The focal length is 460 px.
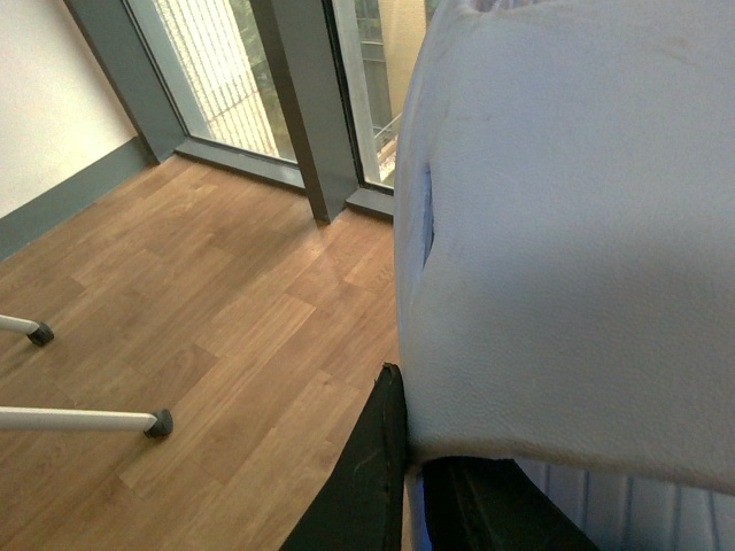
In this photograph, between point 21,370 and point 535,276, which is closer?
point 535,276

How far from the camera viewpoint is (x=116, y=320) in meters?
1.091

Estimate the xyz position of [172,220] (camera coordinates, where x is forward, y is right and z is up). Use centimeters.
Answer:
(136.7, -58.1, 18.4)

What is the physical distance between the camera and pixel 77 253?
1320 mm

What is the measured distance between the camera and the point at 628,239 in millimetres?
67

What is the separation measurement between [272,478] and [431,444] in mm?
771

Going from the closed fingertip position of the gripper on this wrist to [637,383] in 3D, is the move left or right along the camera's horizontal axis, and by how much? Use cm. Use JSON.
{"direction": "right", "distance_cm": 2.8}

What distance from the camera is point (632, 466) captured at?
62 millimetres

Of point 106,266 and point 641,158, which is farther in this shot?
point 106,266

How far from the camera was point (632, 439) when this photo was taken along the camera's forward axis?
6.1cm

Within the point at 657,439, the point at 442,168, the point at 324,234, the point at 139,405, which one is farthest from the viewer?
the point at 324,234

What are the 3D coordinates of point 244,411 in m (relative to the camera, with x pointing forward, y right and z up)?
(0.861, -0.231, -0.244)

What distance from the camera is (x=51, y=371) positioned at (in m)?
1.007

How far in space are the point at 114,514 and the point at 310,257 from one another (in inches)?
26.08

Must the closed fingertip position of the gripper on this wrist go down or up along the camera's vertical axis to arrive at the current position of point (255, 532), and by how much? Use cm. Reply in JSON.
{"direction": "down", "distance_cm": 36.6}

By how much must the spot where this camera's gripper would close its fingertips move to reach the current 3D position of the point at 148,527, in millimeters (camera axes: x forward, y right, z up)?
(636, -363, -378)

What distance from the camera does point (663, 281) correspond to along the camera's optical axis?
0.065m

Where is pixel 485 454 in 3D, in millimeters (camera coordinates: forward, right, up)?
(68, 18, -26)

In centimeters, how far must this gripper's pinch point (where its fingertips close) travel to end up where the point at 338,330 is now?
87.1

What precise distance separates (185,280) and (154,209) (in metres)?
0.408

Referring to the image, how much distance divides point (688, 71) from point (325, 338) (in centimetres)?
90.1

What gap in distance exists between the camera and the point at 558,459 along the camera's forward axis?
66mm

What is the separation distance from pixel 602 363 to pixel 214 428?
880 mm

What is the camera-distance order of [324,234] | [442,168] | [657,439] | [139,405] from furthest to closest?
[324,234], [139,405], [442,168], [657,439]

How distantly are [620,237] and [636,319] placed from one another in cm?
1.2

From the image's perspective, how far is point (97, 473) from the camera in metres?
0.821
